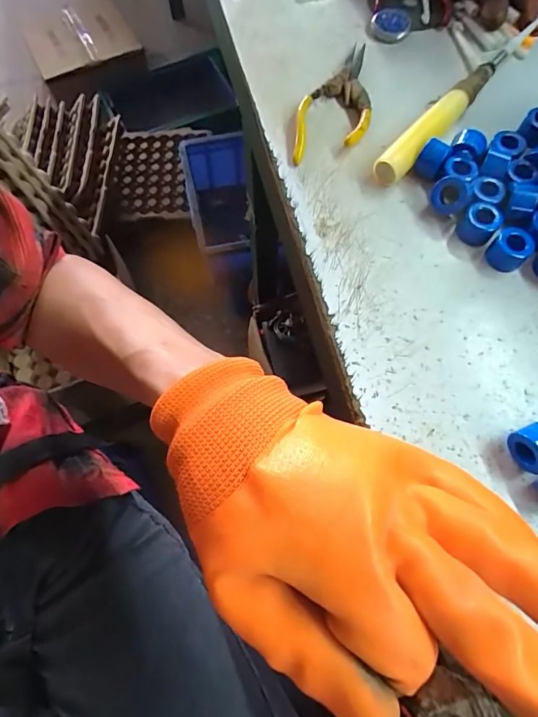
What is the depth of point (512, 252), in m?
0.30
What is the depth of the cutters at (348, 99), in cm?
36.7
